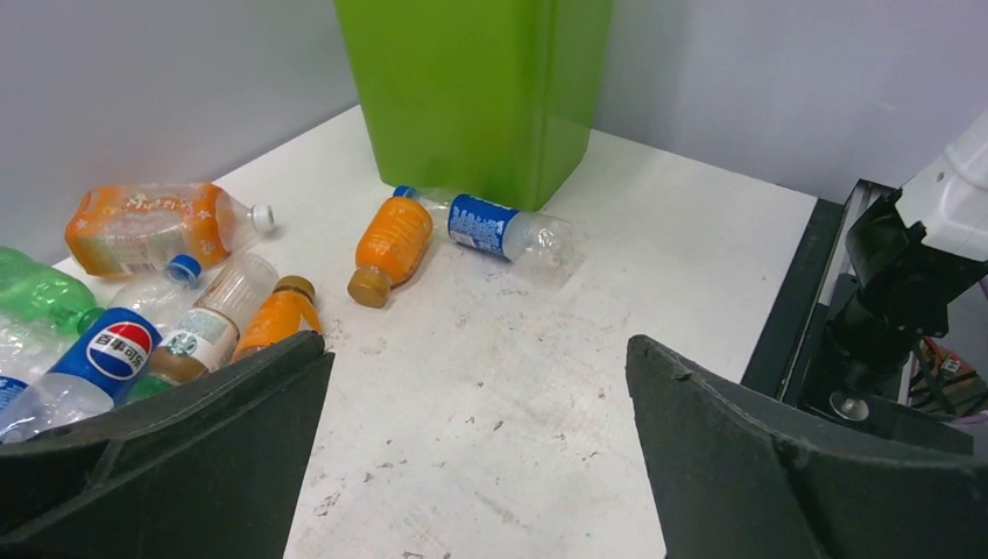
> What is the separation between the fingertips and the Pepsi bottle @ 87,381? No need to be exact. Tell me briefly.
The Pepsi bottle @ 87,381 sits 42 cm from the gripper's fingertips.
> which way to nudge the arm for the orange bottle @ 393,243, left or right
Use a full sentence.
The side of the gripper that the orange bottle @ 393,243 is on is the left.
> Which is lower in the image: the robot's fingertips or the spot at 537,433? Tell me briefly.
In the image, the spot at 537,433 appears lower than the robot's fingertips.
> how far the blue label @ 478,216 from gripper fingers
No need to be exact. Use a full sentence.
The gap from the gripper tips to the blue label @ 478,216 is around 41 cm.
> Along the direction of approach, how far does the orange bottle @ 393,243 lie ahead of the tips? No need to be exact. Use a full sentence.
The remaining forward travel before the fingers are even with the orange bottle @ 393,243 is 28 cm.
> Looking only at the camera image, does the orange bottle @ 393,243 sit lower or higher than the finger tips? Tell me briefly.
The orange bottle @ 393,243 is higher in the camera image.
